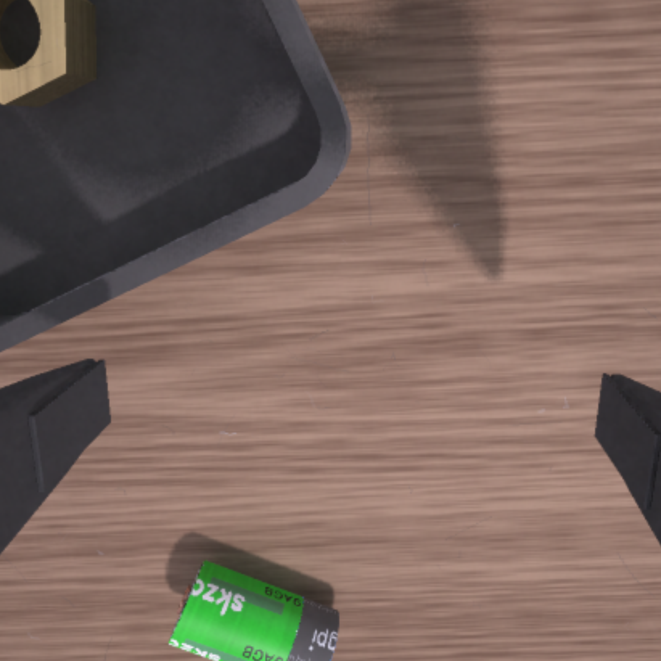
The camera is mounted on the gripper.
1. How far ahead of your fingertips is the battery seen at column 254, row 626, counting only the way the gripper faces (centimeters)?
3.2 centimeters in the pointing direction.
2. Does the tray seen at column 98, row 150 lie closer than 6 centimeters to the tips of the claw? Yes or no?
No.
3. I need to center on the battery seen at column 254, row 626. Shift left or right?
For the battery seen at column 254, row 626, it's left.
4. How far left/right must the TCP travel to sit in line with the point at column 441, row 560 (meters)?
0.027 meters right to line up with the point at column 441, row 560.
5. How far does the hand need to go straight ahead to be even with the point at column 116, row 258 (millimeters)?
Estimated 51 millimeters.
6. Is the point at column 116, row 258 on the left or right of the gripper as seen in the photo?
The answer is left.
